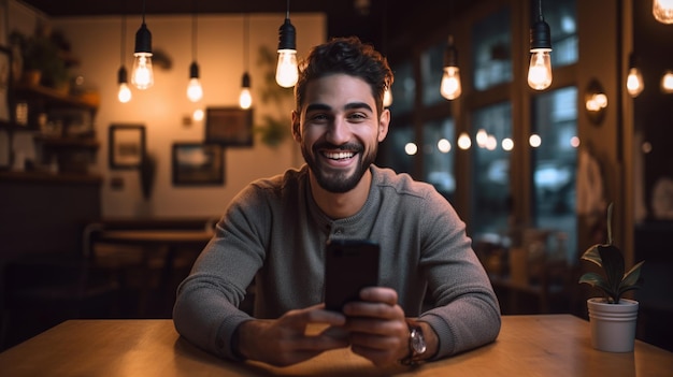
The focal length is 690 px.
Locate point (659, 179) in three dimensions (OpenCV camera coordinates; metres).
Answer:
(2.69, -0.07, 5.78)

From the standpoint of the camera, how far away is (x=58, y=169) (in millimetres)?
8234

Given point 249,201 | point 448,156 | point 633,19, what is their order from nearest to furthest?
point 249,201 < point 633,19 < point 448,156

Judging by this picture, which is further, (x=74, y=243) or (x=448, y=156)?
(x=448, y=156)

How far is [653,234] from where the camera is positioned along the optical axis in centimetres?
537

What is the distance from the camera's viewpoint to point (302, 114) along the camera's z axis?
6.21 feet

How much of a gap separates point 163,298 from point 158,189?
2.08 meters

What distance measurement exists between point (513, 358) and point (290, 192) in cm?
84

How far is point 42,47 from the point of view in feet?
24.7

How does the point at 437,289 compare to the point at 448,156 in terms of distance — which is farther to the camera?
the point at 448,156

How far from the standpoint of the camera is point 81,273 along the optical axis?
4.84 m

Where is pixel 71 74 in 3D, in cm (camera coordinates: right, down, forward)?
(-333, -143, 871)

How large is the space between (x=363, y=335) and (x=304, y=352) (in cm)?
13

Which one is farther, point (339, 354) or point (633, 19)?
point (633, 19)

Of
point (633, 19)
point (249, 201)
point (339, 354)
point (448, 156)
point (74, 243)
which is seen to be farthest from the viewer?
point (448, 156)

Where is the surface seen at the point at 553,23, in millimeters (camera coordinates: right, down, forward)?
(2142, -1637, 6859)

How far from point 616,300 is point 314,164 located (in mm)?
831

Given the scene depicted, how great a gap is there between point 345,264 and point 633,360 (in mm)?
718

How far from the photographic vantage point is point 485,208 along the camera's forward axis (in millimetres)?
8719

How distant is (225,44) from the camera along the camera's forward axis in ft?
29.4

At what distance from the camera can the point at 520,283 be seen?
6.62 meters

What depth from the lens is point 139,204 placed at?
8.94m

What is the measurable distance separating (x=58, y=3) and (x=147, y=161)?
2143mm
